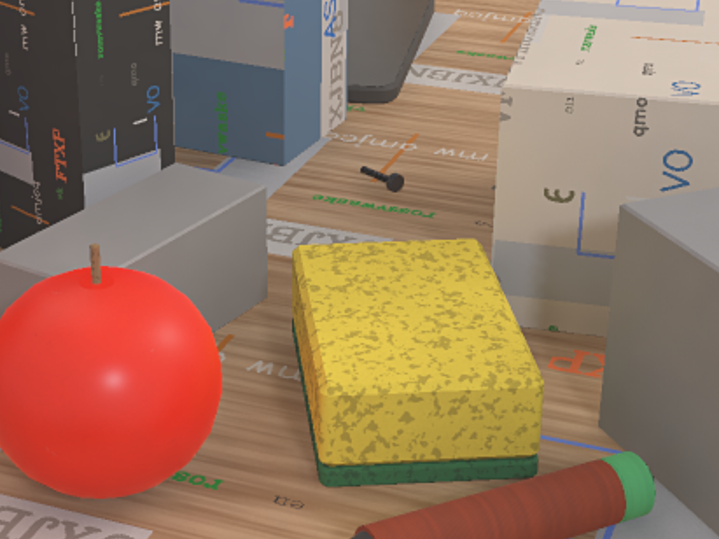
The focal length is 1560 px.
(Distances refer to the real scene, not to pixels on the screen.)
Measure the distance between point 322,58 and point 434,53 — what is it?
13.2 centimetres

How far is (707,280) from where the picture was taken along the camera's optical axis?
0.38 meters

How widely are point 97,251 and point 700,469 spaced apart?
0.16 m

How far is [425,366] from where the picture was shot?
0.41m

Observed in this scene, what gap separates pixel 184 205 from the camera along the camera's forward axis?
480mm

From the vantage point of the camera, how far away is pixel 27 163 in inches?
20.31

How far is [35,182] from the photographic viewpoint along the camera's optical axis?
51.6cm

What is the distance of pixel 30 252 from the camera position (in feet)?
1.47

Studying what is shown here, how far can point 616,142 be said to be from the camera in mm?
465

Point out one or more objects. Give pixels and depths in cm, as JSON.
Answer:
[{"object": "marker", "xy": [485, 527], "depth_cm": 37.6}, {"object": "sponge", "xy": [411, 364], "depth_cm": 41.3}]

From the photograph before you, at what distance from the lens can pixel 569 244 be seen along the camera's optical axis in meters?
0.48

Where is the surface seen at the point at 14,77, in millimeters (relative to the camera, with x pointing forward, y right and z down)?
(505, -112, -62)

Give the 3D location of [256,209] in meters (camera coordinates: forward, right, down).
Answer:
(0.494, -0.033, -0.019)
